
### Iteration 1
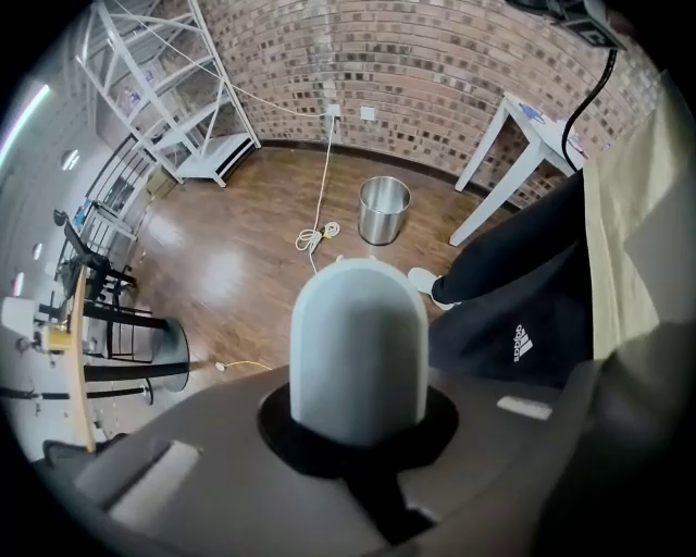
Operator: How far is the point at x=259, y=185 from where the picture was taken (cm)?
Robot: Depth: 112.9cm.

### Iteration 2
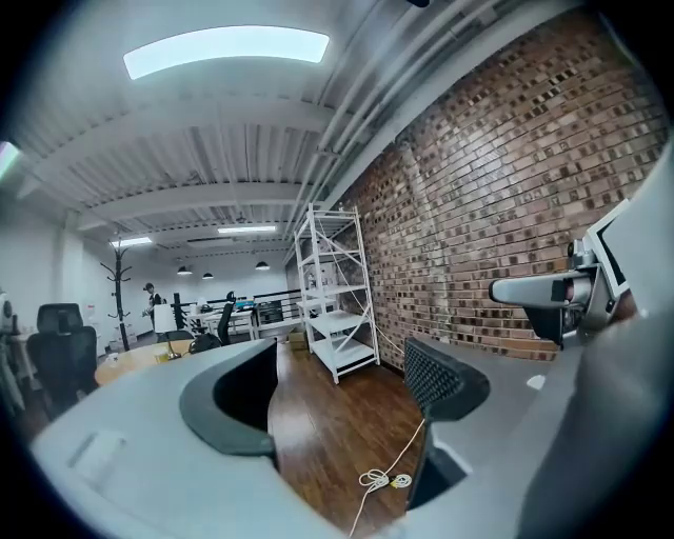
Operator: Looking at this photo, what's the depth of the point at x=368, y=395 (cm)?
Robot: I'd say 123.7cm.
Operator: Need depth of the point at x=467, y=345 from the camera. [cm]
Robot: Depth: 85.5cm.
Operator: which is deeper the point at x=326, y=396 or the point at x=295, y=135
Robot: That would be the point at x=295, y=135.
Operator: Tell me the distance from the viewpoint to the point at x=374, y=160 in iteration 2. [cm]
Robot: The depth is 154.6cm.
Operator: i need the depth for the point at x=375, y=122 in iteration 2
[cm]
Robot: The depth is 145.6cm.
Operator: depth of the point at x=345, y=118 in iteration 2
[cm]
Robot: It's 131.7cm away.
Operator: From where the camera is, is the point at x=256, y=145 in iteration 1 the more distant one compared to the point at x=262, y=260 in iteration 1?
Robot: Yes
